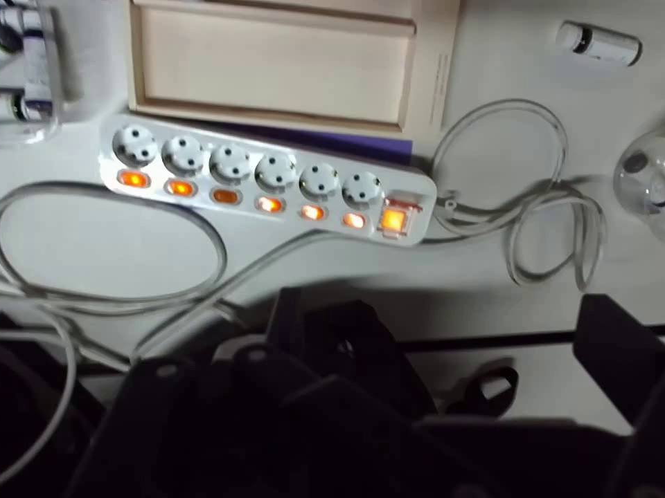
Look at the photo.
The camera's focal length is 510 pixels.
1. I need the actual distance from the adapter located at 265,187 to pixel 359,105, not the on-screen one. Measure in cm.
Straight line: 12.2 centimeters.
2. What depth does the camera see the adapter located at 265,187 at? Measure in cm.
49.5 centimeters, roughly.
3. Say the depth of pixel 359,105. Measure in cm.
Depth: 49.4 centimeters.
4. Estimate how far from the lens pixel 491,299 is. Measure in cm.
Pixel 491,299 sits about 59.8 centimeters away.
5. please estimate depth for pixel 387,247
Measure in cm.
It's roughly 56.0 centimeters from the lens.
6. Taking 100 centimeters as the threshold, is pixel 81,425 beyond it from the camera? Return a boolean.
false
7. the depth at pixel 114,93? Measure in cm.
It's about 48.2 centimeters away.
